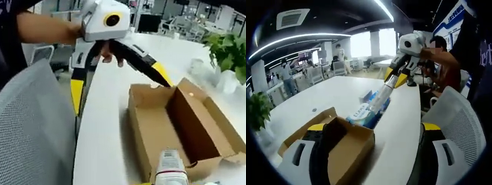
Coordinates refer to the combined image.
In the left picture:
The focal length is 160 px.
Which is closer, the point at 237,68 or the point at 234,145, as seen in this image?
the point at 234,145

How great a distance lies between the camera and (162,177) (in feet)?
0.353

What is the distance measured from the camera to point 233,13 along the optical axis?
14.342 ft

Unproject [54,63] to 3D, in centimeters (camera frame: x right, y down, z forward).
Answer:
(-87.1, -36.7, 180.9)

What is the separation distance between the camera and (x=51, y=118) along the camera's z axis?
341mm

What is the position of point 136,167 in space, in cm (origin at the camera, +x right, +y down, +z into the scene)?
(2.3, 16.9, 33.3)

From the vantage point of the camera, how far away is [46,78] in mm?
353

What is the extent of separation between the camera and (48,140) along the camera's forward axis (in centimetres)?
31.3

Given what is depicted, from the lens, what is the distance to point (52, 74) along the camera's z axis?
14.90 inches

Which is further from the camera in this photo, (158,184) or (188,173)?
(188,173)

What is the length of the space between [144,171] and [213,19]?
6515 mm

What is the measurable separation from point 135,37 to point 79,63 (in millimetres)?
1344

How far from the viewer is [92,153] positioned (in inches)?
14.32

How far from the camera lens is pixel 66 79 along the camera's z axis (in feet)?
7.461

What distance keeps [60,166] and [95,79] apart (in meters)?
0.420

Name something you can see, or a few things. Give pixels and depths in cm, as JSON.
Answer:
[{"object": "shoe box", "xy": [182, 129], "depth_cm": 42.0}]

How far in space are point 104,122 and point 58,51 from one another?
2004 millimetres

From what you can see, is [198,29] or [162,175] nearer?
[162,175]
